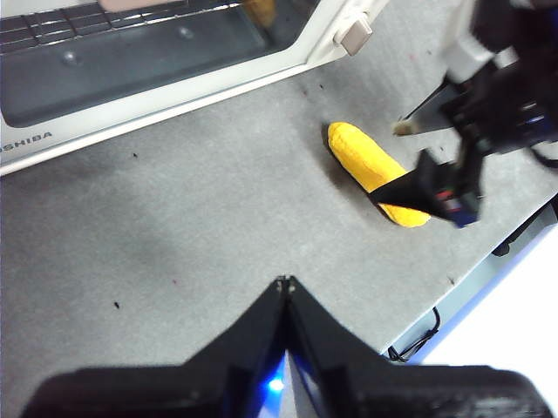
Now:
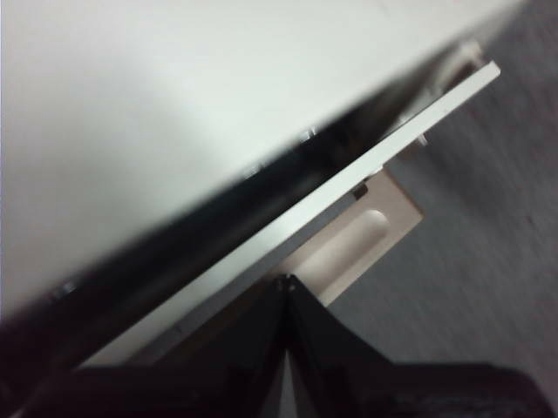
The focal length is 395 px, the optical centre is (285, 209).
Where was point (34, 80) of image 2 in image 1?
out of view
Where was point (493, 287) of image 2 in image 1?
hidden
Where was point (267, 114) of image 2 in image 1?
out of view
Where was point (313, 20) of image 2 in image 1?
out of view
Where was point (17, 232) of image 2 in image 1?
out of view
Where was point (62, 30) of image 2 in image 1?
out of view
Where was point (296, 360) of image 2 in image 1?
on the gripper
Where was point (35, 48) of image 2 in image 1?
out of view
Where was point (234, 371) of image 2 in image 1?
on the gripper
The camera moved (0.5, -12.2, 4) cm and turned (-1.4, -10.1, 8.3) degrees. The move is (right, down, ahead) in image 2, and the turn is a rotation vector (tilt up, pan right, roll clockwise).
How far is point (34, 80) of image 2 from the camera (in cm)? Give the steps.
Same point in image 1: out of view, so can't triangulate
Depth by eye ≈ 13.6 cm
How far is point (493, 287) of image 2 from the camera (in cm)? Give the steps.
Same point in image 1: hidden, so can't triangulate
Depth by eye ≈ 35.7 cm
